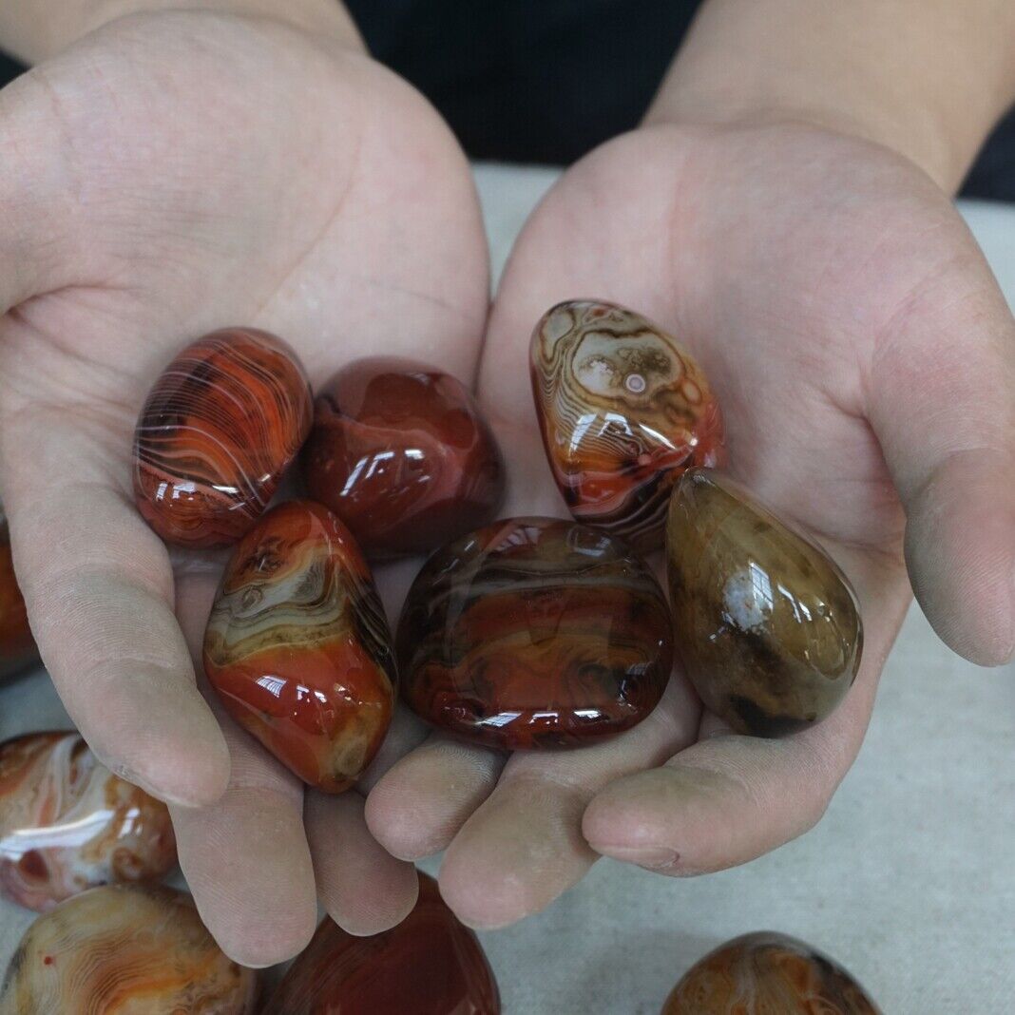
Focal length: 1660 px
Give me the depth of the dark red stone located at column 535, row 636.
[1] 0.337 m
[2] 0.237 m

2

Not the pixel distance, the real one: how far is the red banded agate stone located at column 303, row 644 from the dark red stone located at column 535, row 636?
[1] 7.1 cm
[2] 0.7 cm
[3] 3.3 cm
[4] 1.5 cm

3

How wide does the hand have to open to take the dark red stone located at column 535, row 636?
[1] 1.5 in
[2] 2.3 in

1

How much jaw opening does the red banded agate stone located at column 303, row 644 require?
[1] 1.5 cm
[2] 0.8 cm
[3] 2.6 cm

3

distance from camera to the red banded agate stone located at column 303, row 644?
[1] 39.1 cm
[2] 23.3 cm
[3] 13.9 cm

2

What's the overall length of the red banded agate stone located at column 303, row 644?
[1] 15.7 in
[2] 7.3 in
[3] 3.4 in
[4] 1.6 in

4

